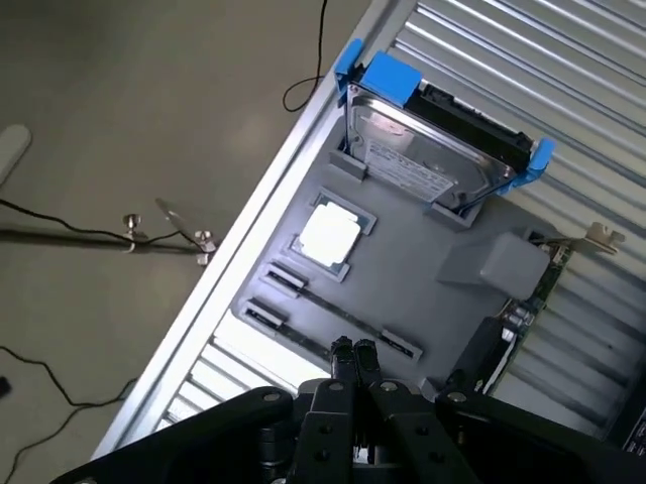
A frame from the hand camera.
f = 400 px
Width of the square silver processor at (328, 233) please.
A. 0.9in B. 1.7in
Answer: B. 1.7in
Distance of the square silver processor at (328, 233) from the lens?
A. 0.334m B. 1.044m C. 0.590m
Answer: A. 0.334m
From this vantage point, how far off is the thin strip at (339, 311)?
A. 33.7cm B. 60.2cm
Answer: A. 33.7cm
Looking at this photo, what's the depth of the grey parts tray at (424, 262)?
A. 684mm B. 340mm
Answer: B. 340mm
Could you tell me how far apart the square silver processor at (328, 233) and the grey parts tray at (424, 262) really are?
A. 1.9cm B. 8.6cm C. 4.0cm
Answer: B. 8.6cm
